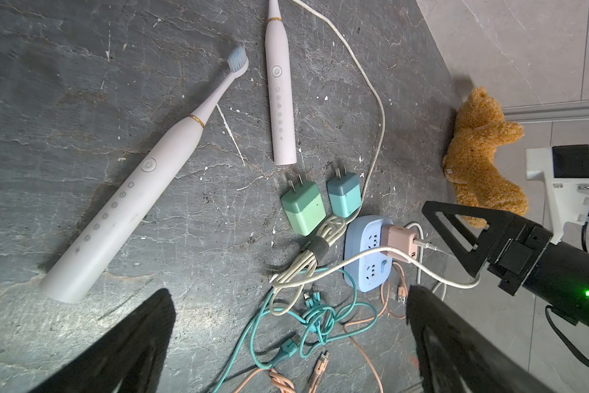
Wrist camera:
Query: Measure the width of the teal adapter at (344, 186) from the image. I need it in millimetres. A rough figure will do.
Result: Roughly 44 millimetres.
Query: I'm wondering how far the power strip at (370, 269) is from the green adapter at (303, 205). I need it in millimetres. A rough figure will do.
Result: Roughly 168 millimetres.
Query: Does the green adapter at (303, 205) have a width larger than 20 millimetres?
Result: Yes.
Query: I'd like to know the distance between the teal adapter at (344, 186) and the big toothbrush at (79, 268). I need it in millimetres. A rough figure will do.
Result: Roughly 257 millimetres.
